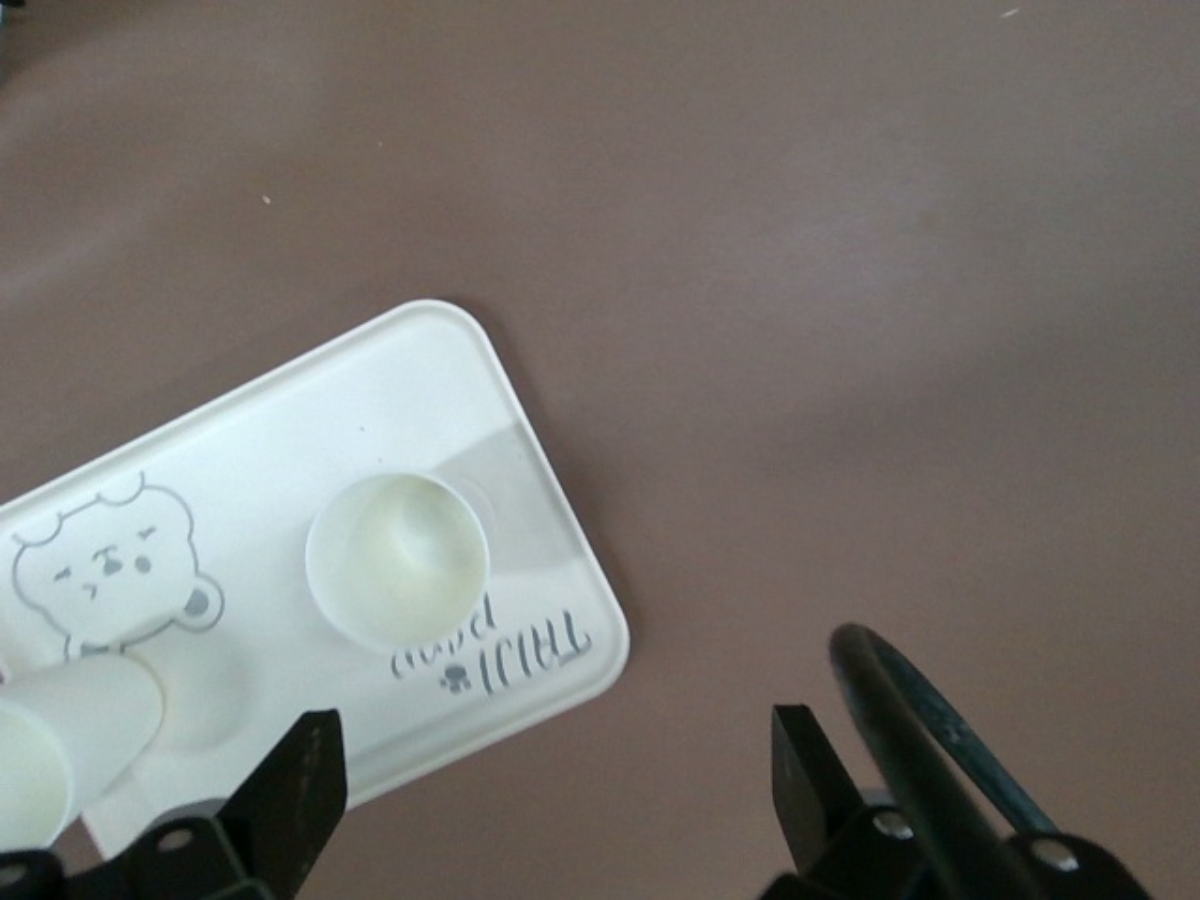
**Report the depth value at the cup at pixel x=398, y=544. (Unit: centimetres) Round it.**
38

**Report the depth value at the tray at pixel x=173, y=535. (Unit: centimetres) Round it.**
38

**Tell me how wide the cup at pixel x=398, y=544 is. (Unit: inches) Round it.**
4

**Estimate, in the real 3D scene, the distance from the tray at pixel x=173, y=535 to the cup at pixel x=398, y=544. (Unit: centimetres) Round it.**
12

